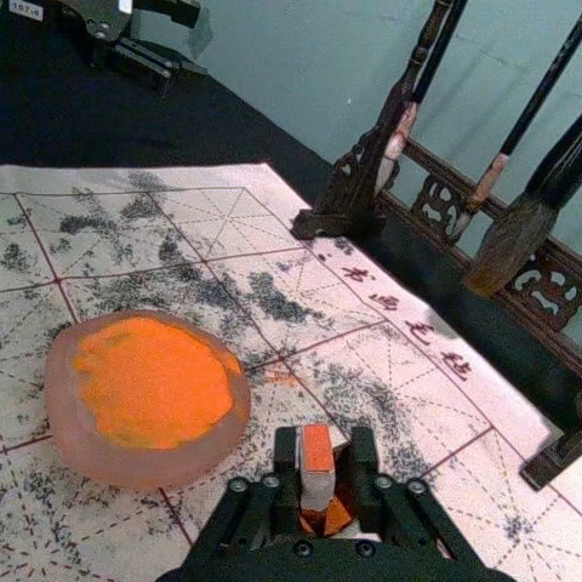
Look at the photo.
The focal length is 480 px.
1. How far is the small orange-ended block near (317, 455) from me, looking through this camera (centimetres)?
Approximately 15 cm.
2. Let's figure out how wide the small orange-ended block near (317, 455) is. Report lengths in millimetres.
Approximately 10 mm.
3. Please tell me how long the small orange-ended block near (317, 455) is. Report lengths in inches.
Approximately 1 in.
